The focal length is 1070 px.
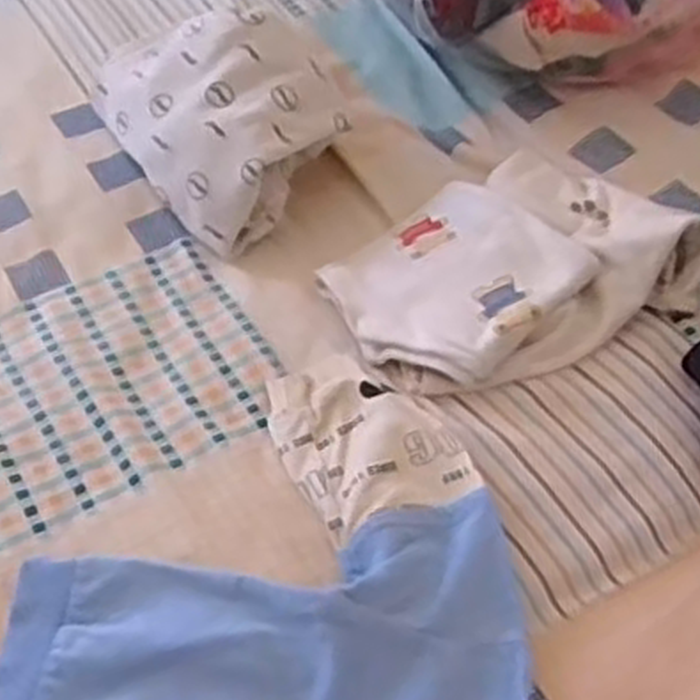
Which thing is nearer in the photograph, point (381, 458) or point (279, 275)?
point (381, 458)

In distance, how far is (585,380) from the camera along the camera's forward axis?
648 mm

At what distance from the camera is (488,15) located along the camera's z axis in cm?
76.9

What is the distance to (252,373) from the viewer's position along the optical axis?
66.8 centimetres

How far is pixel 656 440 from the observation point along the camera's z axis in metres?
0.620

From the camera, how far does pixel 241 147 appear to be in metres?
0.721

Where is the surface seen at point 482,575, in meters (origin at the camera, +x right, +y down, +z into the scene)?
(0.070, 0.118, 0.557)

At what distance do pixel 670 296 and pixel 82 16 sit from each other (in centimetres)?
57.3

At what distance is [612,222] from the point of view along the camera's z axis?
70.6 centimetres

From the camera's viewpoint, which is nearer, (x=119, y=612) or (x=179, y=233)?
(x=119, y=612)

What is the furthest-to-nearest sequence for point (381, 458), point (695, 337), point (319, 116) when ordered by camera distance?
1. point (319, 116)
2. point (695, 337)
3. point (381, 458)

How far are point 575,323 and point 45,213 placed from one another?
38.7 cm

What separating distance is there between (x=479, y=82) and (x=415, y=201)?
0.143 m

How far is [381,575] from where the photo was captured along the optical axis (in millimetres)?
543

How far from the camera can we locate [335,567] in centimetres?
56.5

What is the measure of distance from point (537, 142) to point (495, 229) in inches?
5.51

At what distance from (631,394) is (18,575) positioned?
1.190ft

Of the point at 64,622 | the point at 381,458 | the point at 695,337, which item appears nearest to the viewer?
the point at 64,622

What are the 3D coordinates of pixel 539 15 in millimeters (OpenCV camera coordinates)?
(134, -236, 761)

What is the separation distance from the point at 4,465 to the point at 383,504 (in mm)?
223

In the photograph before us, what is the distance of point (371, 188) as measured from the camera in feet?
2.586

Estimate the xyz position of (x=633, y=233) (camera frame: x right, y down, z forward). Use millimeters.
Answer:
(179, -74, 677)

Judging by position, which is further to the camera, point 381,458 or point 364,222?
point 364,222
